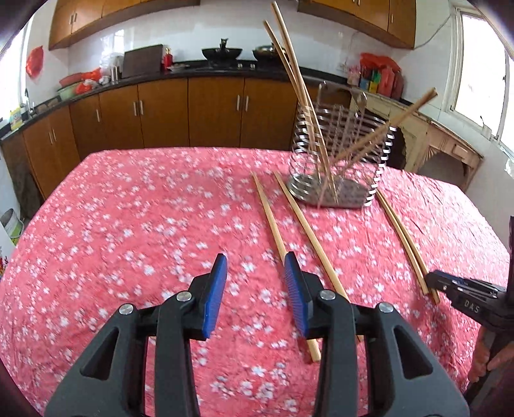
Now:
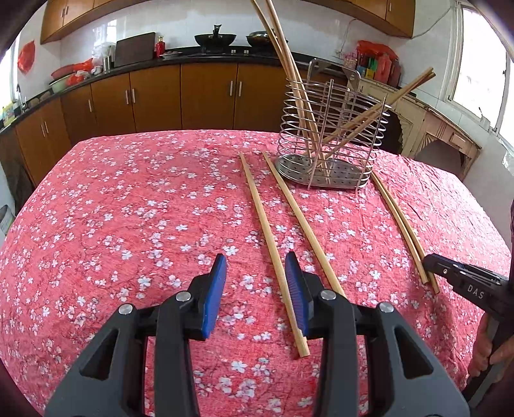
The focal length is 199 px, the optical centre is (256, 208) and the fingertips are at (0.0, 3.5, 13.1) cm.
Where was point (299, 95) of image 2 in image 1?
[310, 120]
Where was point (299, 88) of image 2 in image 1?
[310, 114]
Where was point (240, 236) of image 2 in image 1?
[257, 254]
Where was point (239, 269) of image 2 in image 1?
[257, 284]
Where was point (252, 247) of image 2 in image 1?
[269, 264]
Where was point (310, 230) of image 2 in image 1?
[320, 247]
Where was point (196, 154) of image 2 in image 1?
[210, 173]
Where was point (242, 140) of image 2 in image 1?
[254, 160]
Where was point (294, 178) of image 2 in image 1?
[304, 198]
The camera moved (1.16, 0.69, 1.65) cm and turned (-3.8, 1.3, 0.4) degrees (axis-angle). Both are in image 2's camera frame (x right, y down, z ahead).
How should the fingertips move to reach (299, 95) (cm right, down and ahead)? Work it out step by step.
Match in image 1: (310, 120)
Lens distortion: too large to triangulate
Estimated depth ≈ 20.7 cm
Right of the camera ≈ 5.1 cm
Down from the camera ≈ -13.6 cm
Offset = (right, down, depth) − fingertips = (5.1, -13.6, 20.7) − (0.0, 3.5, 13.1) = (5.1, -17.1, 7.6) cm
Between the fingers? no
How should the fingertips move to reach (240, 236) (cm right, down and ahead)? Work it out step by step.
Match in image 1: (257, 254)
Lens distortion: small
With the camera's turn undone = (257, 254) rotated by (3.8, -1.3, -0.4) degrees = (253, 240)
Disparity in x = 253 − 240 = 13 px
Pixels from centre = 253 − 256 = -3 px
Depth = (focal length × move right − pixels from centre × move ahead) ÷ disparity = (199 × 1.16 − (-3) × 1.65) ÷ 13 = (230.84 − (-4.95)) ÷ 13 = 235.79 ÷ 13 = 18.1 cm
Right of the camera = (x − centre x) × depth ÷ focal length = (240 − 256) × 18.1 ÷ 199 = -1.5 cm
Down from the camera = (y − centre y) × depth ÷ focal length = (236 − 208) × 18.1 ÷ 199 = 2.5 cm
Offset = (right, down, depth) − fingertips = (-1.5, 2.5, 18.1) − (0.0, 3.5, 13.1) = (-1.5, -1.0, 5.0) cm
Between the fingers? no
